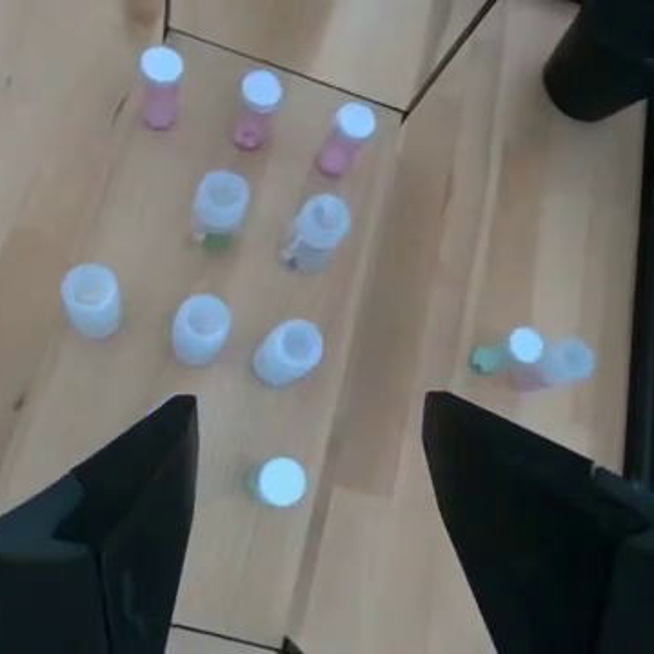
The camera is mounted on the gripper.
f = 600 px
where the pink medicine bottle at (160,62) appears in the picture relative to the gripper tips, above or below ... above
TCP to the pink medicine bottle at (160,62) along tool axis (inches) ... 12.6
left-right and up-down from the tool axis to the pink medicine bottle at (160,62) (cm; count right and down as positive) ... (-7.4, -8.2)
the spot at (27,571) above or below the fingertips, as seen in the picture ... below
